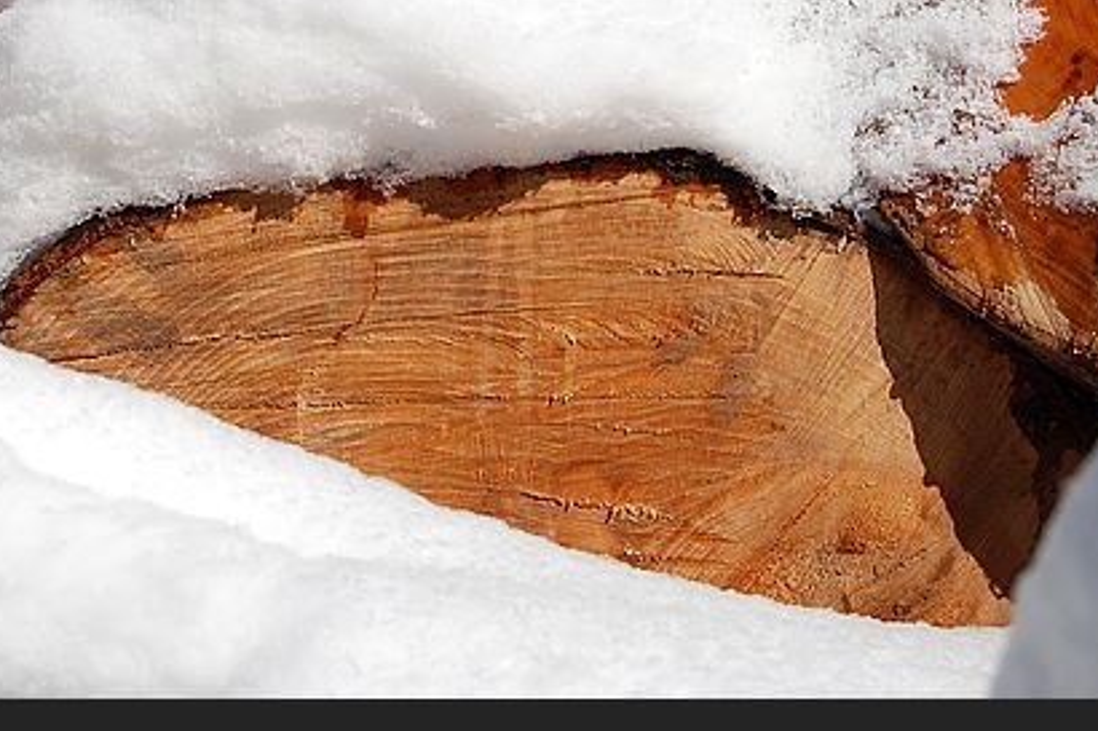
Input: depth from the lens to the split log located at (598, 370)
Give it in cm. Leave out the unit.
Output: 97.4
